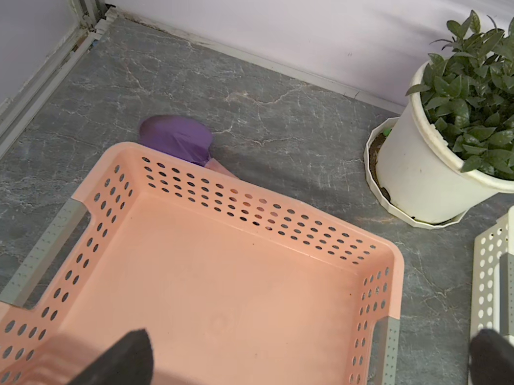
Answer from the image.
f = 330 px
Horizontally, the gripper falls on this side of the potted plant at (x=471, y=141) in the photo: left
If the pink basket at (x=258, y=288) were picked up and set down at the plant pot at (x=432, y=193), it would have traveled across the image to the right.
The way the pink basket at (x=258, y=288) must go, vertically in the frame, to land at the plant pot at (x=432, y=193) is up.
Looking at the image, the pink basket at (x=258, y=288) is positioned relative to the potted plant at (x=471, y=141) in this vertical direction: down.
